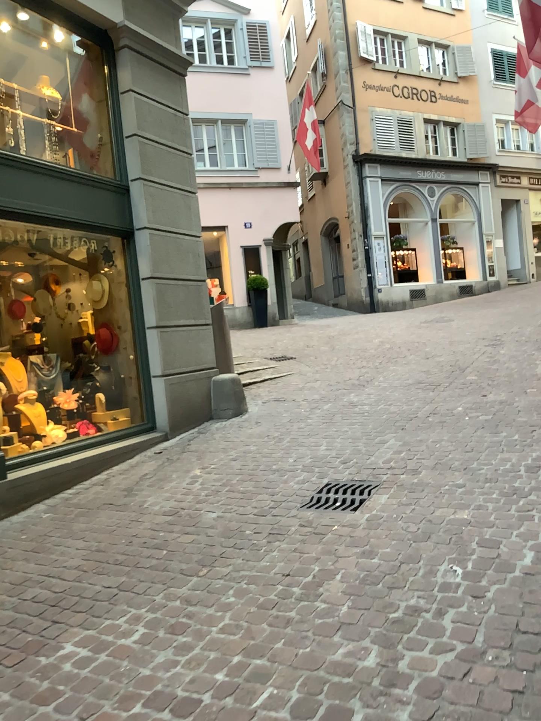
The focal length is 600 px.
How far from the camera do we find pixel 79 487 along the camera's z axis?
15.0ft

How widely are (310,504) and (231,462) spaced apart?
4.15ft

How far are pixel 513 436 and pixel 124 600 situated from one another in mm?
2879

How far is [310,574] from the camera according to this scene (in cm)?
269

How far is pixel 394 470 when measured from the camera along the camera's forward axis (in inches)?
156

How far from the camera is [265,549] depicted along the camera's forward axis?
9.97 feet

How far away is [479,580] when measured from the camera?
2.43 metres

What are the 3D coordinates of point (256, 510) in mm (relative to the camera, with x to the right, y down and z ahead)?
(-77, 948, 3631)

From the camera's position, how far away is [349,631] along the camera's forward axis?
220 cm

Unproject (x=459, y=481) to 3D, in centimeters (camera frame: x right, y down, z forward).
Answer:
(112, 76, 356)

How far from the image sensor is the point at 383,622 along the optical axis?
222cm

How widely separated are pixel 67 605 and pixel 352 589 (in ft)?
4.25

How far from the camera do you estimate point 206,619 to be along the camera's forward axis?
245 cm

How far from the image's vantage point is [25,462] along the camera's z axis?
478cm

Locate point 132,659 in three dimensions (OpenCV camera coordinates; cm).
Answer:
(-52, 116, 227)

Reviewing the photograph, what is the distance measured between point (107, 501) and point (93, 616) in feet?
5.20
